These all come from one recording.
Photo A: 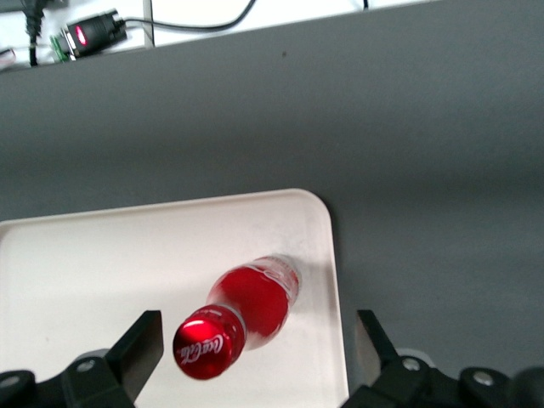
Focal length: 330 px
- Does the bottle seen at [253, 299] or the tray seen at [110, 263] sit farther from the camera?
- It's the tray.
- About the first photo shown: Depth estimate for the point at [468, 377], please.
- I'd estimate 8.9 cm.
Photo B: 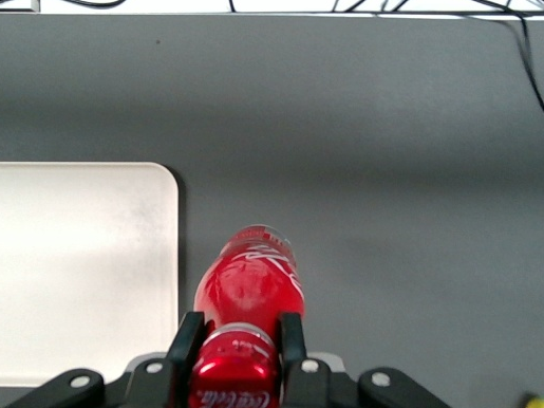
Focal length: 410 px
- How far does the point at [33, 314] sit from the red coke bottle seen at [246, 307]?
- roughly 44.6 cm
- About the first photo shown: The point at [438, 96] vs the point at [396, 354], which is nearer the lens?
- Going with the point at [396, 354].
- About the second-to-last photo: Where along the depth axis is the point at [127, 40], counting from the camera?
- About 37.6 cm from the camera.
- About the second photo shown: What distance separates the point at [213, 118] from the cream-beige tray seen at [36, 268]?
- About 27.9 cm apart.
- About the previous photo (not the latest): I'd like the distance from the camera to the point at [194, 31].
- The depth is 36.2 cm.
